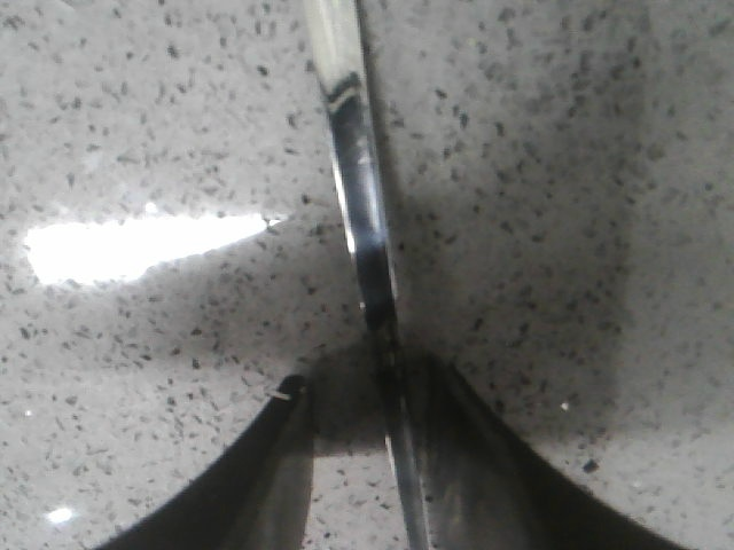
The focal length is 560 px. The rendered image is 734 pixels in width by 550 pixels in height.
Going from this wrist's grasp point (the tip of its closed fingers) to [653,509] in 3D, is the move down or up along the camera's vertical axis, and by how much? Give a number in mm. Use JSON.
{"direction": "down", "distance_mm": 27}

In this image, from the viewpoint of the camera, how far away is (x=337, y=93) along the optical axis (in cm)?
10.4

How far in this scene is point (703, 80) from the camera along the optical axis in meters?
0.105

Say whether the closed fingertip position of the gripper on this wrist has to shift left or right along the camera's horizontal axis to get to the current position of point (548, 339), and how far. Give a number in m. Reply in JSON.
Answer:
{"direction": "right", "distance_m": 0.037}

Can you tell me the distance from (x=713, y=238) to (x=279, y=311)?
90 mm

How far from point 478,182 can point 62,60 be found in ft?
0.266

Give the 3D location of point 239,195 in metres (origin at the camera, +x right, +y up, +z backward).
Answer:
(-0.025, 0.013, -0.112)

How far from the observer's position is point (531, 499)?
0.070 metres

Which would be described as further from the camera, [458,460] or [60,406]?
[60,406]

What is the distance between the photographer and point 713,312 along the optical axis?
12.0 centimetres

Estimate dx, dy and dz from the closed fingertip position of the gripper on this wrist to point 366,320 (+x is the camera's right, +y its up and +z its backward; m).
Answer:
(-0.002, 0.020, -0.003)

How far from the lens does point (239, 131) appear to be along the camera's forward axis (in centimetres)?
10.8

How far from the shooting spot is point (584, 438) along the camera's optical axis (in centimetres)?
12.9

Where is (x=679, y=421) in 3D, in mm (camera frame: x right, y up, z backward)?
(71, -36, -128)

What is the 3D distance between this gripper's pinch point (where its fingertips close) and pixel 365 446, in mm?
17

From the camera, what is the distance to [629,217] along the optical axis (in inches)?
4.46

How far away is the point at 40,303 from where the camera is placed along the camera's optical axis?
0.389 ft

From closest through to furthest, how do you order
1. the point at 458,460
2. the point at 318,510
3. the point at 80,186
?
1. the point at 458,460
2. the point at 80,186
3. the point at 318,510

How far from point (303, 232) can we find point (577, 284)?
0.189 ft

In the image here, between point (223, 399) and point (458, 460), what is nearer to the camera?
point (458, 460)

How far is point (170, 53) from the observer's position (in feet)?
0.341

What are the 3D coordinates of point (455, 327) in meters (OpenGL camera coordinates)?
(0.020, -0.014, -0.120)

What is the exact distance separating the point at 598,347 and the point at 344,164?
0.220ft

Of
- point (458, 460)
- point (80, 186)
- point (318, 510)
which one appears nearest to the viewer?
point (458, 460)

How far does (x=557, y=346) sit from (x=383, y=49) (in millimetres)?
71
